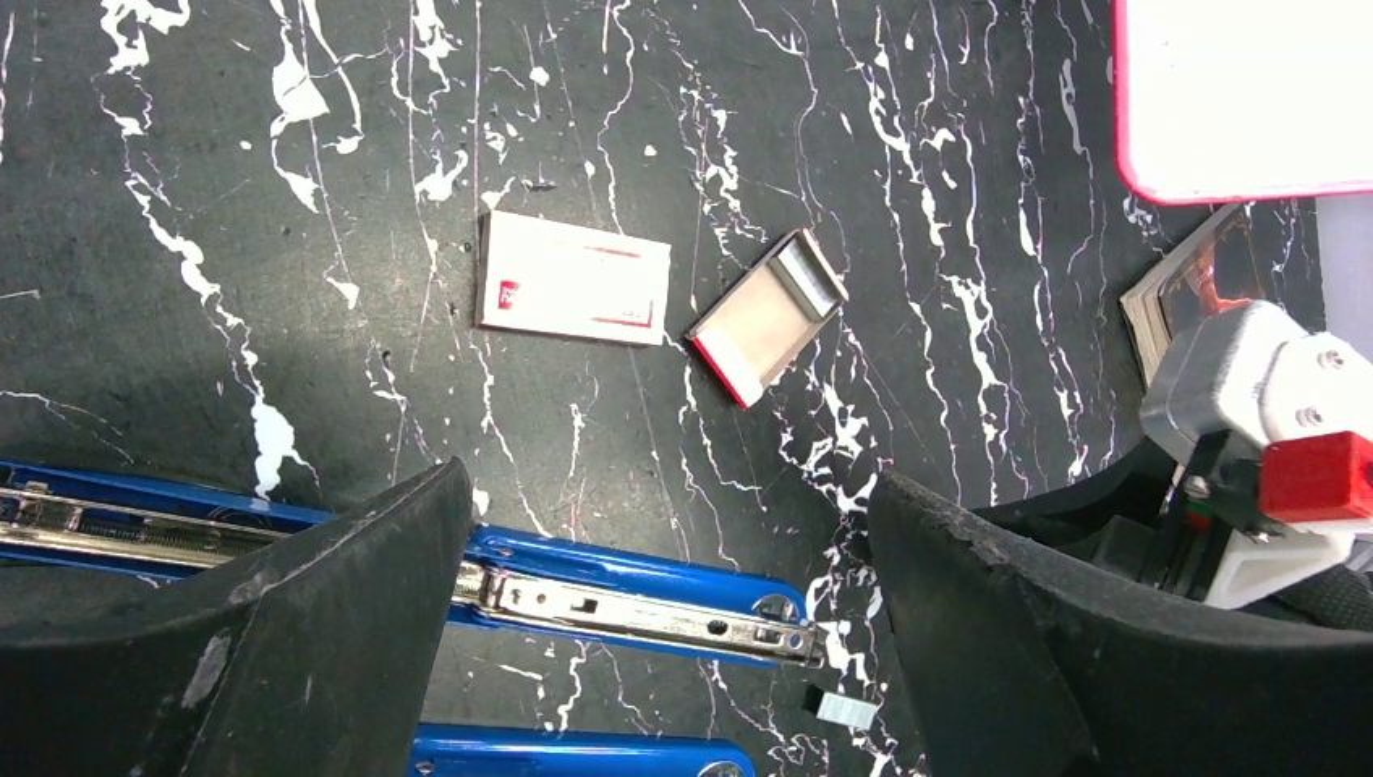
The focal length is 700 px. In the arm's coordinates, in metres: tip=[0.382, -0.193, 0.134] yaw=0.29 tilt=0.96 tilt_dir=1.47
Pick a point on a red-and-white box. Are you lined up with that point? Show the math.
Red-and-white box: at (573, 279)
Going straight down, the gripper lands at: (510, 438)
Error right in the picture ≈ 0.019 m
Error up in the picture ≈ 0.057 m
Picture right, in the arm's axes = (cos(yaw), sin(yaw)) = (cos(0.29), sin(0.29)) = (0.958, 0.286)
Picture up, in the arm's axes = (-sin(yaw), cos(yaw)) = (-0.286, 0.958)
Move = error right × picture right + error up × picture up = 0.019 × (0.958, 0.286) + 0.057 × (-0.286, 0.958) = (0.002, 0.060) m
Goal = tip + move = (0.382, -0.193) + (0.002, 0.060) = (0.384, -0.133) m
Length of the move = √(0.002² + 0.060²) = 0.060 m
Lined up (within 0.02 m)? 0.060 ≥ 0.02, so no
